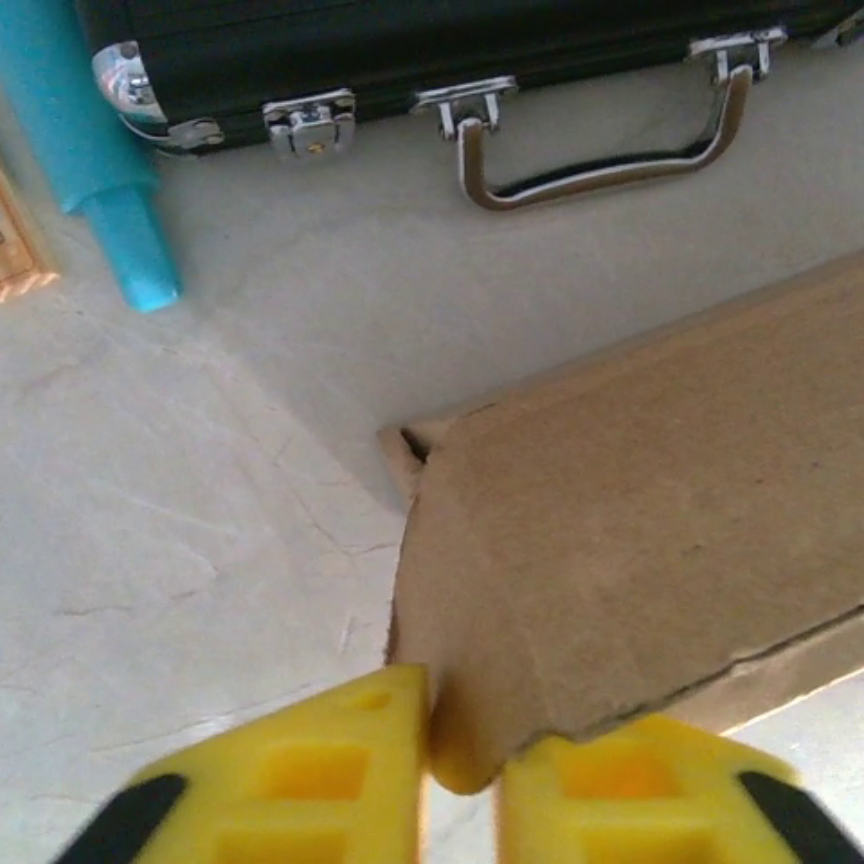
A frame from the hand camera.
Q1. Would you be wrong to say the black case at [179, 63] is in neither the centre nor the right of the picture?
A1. No.

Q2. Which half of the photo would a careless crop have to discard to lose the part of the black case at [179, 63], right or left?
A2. Left.

